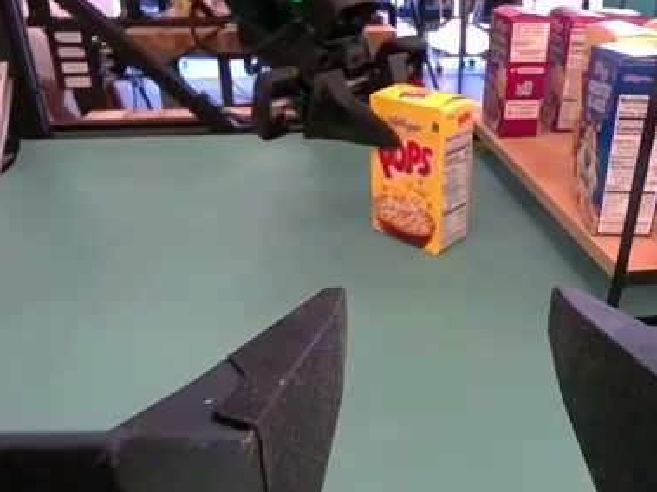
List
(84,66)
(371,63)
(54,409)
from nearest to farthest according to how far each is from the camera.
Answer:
(54,409)
(371,63)
(84,66)

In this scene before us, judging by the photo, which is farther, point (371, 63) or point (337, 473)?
point (371, 63)

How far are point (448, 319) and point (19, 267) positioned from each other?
33.7cm

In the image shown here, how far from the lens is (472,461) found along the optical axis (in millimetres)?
276

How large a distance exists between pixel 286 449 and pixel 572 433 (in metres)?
0.259

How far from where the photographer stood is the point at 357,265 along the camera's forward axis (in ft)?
1.490

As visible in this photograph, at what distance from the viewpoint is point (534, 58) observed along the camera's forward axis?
533mm

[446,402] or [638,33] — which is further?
[638,33]

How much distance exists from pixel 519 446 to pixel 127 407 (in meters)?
0.211

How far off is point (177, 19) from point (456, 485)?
4.514ft

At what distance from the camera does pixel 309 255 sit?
0.474m

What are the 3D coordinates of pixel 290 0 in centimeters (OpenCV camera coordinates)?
(-3.1, -20.6, 48.1)

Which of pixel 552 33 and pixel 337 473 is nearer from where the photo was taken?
pixel 337 473

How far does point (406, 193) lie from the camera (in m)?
0.454

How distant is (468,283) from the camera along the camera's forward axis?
420 mm

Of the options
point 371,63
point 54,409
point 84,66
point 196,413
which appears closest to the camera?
point 196,413

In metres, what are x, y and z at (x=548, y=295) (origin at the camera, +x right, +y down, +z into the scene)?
(0.160, 0.036, 0.400)

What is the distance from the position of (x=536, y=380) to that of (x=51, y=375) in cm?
28.5

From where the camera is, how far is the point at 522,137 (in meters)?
0.574

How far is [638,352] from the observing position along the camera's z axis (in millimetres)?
73

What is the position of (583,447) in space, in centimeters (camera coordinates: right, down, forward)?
(4.2, 3.3, 8.9)

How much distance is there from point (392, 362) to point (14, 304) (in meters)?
0.274

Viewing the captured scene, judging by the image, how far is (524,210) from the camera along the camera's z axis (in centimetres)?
52.9
